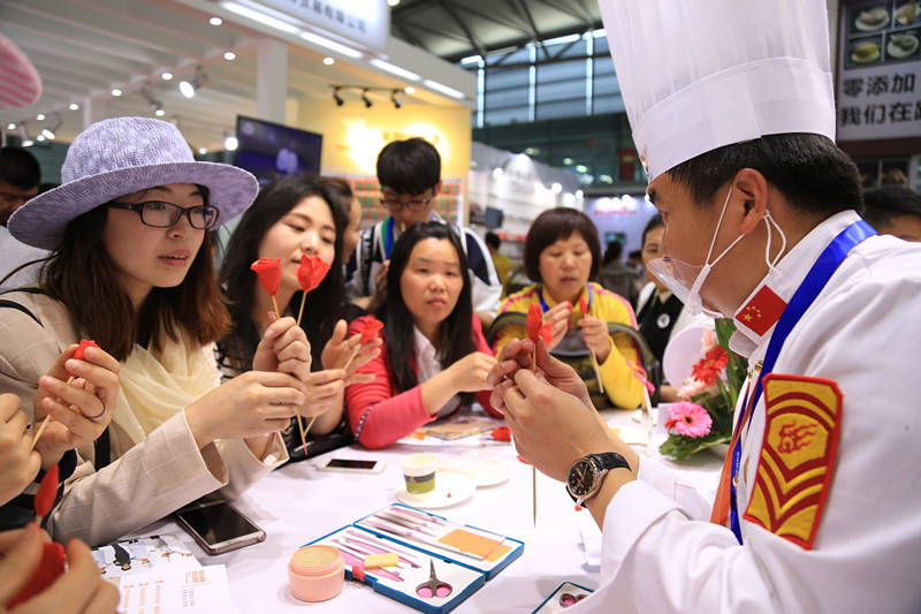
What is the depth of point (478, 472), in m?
2.00
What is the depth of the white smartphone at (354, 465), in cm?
209.0
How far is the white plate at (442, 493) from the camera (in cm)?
178.1
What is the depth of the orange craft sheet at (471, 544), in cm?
146.9
